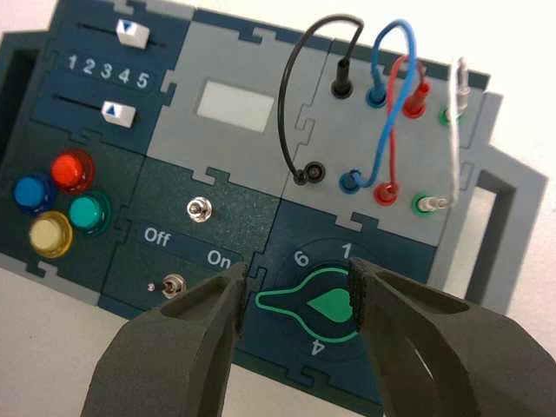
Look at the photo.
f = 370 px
How far is the surface at column 76, row 339 from where the picture was taken?
A. 0.697 m
B. 1.404 m
C. 0.346 m
C
Say whether the surface at column 344, row 294 sits closer to the lens than the surface at column 23, row 121 does.
A. No
B. Yes
B
Give an estimate of the distance between the surface at column 183, row 273 and the surface at column 23, row 121.
A. 0.169 m
B. 0.371 m
C. 0.114 m
D. 0.251 m
A
